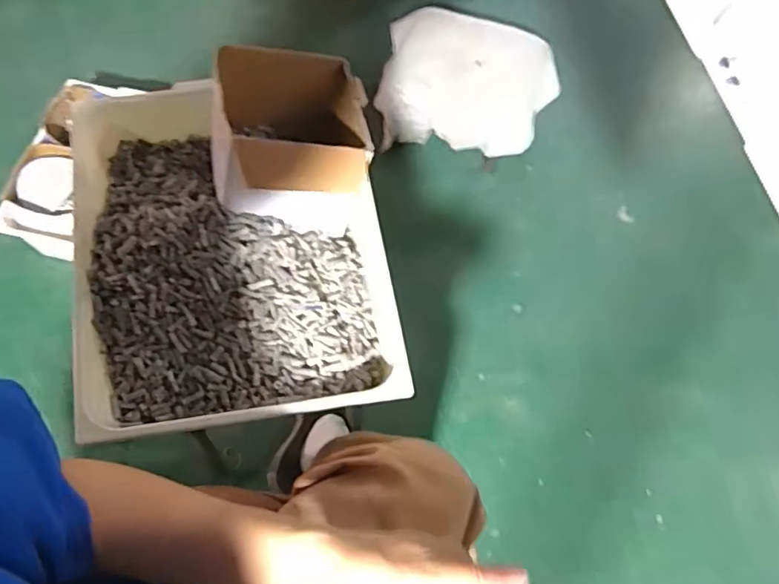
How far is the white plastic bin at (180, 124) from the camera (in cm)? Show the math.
Opposite edges: (205, 79), (205, 429)
Actual span ≈ 34.9 cm
Apparent span = 429 − 79 = 350 px
Focal length ≈ 560 px
Distance from the camera = focal length × actual span ÷ apparent span = 560 × 34.9 ÷ 350 = 55.8 cm
